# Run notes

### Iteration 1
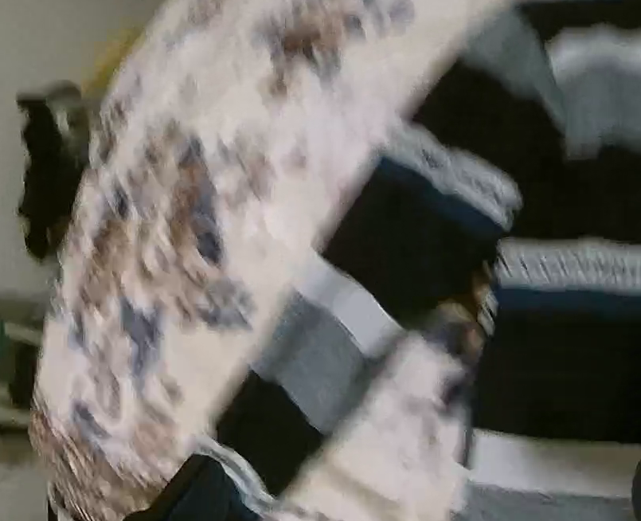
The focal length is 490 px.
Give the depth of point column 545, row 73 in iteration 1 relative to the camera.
32.0 centimeters
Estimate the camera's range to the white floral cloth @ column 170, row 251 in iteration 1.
58.2 centimeters

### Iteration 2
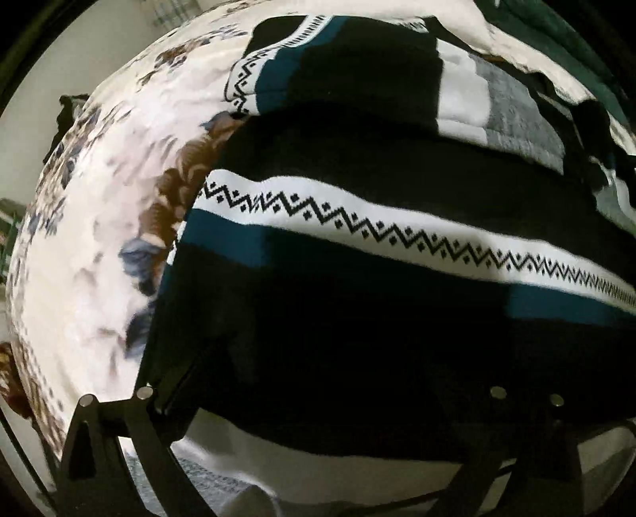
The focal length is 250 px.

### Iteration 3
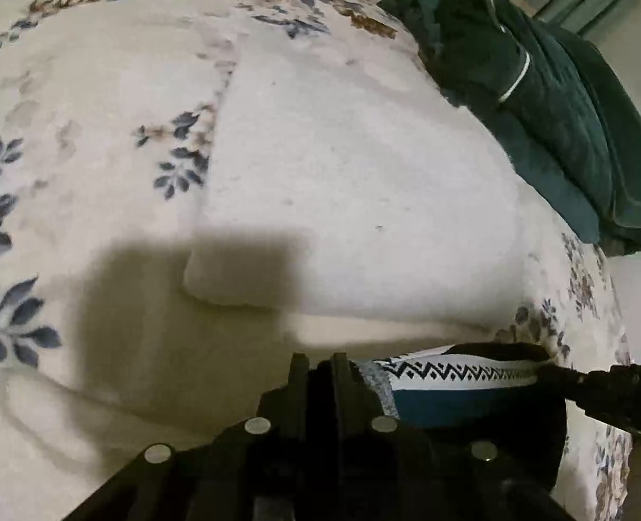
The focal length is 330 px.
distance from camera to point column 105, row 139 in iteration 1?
90.3 centimeters
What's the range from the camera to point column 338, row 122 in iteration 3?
18.5 centimeters
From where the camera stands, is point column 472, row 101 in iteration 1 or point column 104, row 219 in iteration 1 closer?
point column 472, row 101 in iteration 1
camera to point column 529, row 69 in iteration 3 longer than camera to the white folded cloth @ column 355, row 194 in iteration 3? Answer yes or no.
yes
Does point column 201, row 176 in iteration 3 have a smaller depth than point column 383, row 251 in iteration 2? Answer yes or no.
no
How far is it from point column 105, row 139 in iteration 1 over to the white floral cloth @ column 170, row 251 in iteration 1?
47.2 centimeters
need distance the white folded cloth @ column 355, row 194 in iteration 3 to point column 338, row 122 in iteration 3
4.9 centimeters
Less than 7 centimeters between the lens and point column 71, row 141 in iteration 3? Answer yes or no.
no
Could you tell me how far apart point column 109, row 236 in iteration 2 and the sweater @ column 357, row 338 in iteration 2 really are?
18.0 centimeters
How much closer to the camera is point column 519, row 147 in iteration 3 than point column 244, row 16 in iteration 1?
26.8 centimeters
